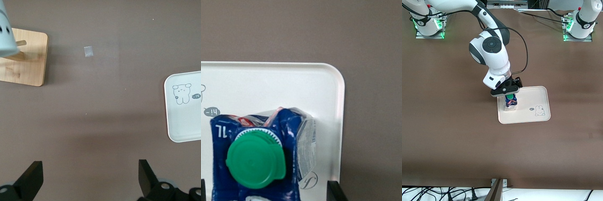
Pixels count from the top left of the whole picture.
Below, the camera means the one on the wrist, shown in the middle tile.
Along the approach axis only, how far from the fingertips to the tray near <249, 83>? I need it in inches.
6.8 in
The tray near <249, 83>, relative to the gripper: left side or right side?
Left
